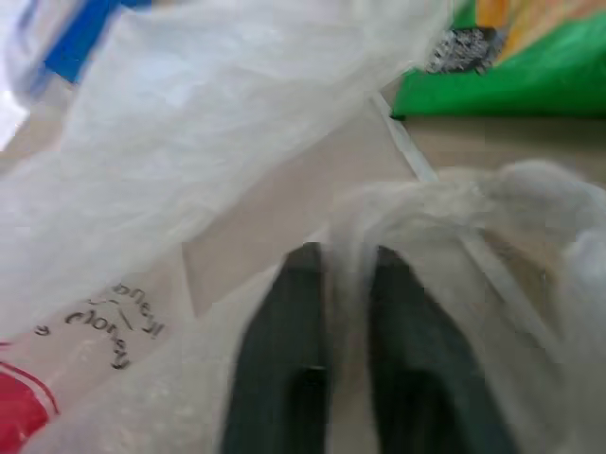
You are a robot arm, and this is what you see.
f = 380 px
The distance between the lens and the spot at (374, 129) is 0.135 metres.
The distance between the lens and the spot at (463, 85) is 0.110 metres.
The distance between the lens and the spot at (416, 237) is 0.095 metres.
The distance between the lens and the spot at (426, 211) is 0.093 metres.
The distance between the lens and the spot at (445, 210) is 0.093 metres.
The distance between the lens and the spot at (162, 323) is 0.150 metres.
